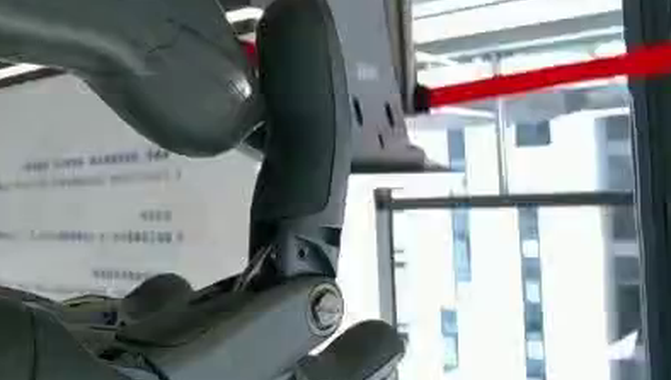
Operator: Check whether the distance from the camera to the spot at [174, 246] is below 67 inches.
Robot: no
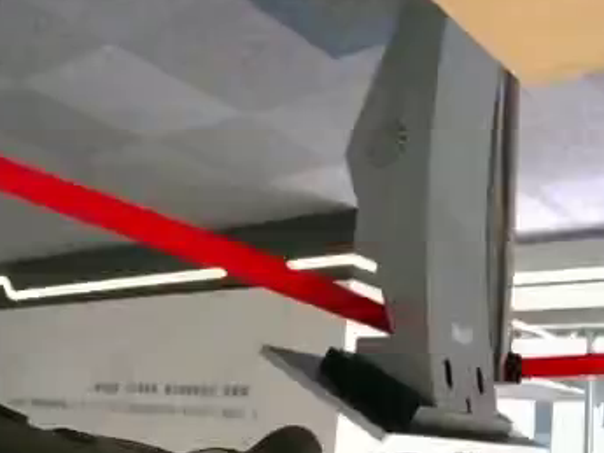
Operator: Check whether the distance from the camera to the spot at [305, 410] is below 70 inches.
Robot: no
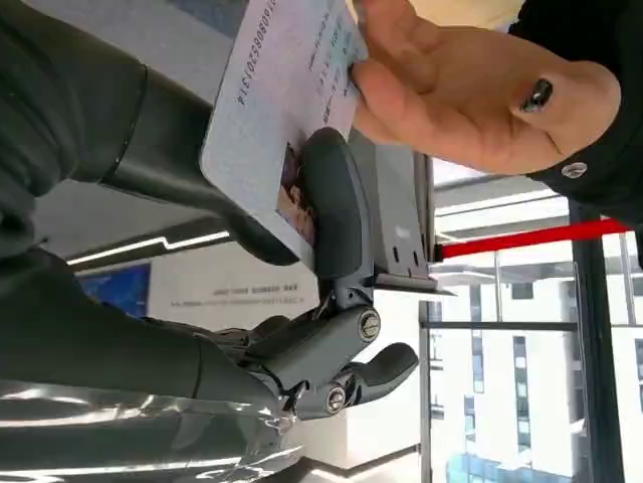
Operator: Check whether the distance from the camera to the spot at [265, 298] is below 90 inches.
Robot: no
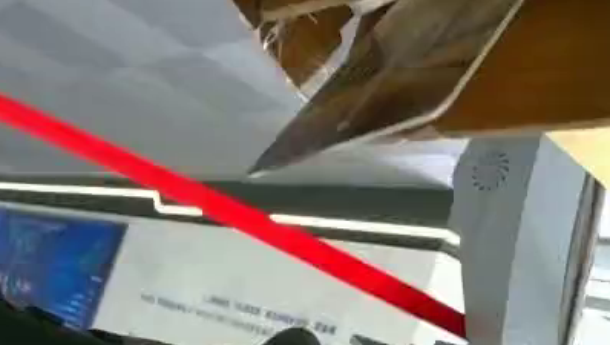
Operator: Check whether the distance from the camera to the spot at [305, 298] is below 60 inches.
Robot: no
